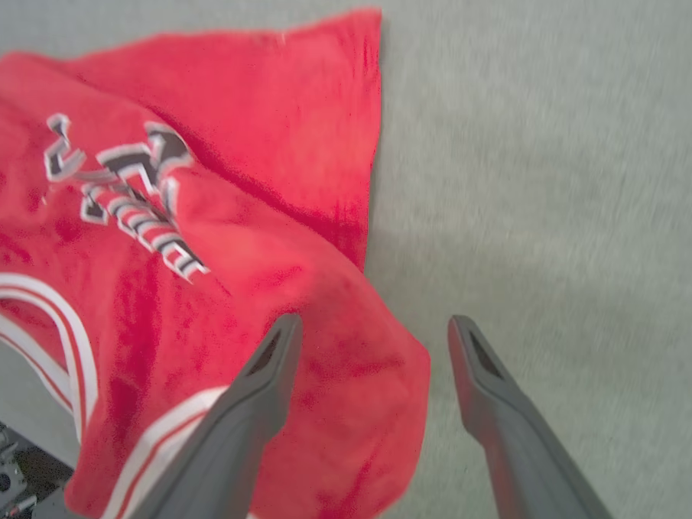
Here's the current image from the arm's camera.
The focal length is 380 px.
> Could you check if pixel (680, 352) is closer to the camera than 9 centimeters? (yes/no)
No
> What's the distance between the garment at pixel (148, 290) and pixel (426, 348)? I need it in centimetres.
16.2
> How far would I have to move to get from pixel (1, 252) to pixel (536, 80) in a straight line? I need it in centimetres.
34.3
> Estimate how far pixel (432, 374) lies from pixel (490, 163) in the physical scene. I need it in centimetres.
11.6
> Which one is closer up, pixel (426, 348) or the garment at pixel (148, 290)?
pixel (426, 348)
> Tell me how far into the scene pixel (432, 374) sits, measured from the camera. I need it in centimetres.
18.9
